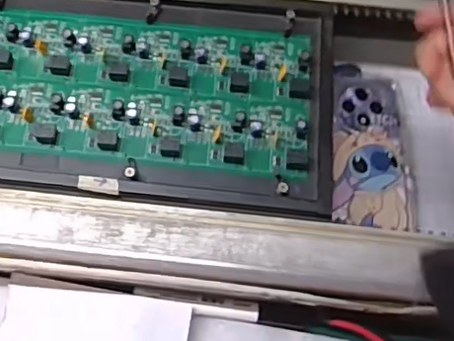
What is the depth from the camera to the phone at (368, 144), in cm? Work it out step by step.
Opposite edges: (376, 77), (373, 227)
Actual span across the view ≈ 13.5 cm
Span in the image = √((376 − 373)² + (227 − 77)²) = 150 px
Focal length ≈ 560 px
Distance from the camera = focal length × actual span ÷ span in the image = 560 × 13.5 ÷ 150 = 50.4 cm
